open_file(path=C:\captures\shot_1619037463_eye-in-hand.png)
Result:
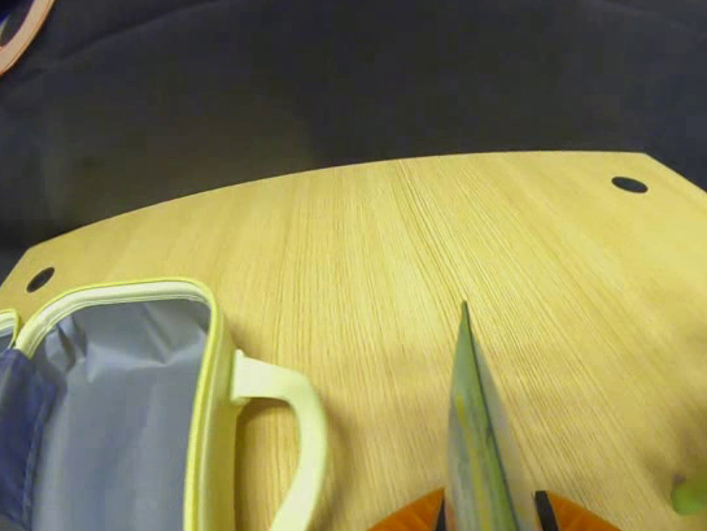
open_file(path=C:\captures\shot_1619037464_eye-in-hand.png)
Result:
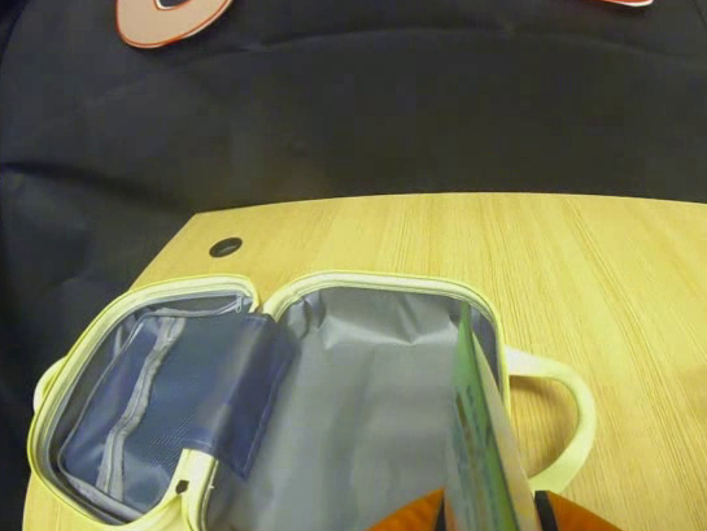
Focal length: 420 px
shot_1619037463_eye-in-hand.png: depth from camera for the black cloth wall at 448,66 49.0cm
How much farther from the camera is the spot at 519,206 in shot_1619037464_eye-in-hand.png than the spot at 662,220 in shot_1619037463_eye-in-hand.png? 22.2cm
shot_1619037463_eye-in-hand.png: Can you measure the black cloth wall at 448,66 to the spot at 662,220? 36.4cm
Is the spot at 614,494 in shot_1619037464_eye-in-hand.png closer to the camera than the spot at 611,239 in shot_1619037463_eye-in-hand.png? yes
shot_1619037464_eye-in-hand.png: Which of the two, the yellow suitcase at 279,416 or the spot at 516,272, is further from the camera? the spot at 516,272
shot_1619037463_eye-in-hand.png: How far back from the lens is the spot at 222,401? 22.3cm
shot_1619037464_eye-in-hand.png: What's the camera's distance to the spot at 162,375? 38.4cm
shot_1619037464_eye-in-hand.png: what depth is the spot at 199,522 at 21.3cm
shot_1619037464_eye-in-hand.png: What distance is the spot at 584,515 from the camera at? 8.9cm
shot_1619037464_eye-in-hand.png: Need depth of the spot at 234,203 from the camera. 75.8cm
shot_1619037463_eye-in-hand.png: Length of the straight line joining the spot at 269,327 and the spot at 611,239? 36.5cm
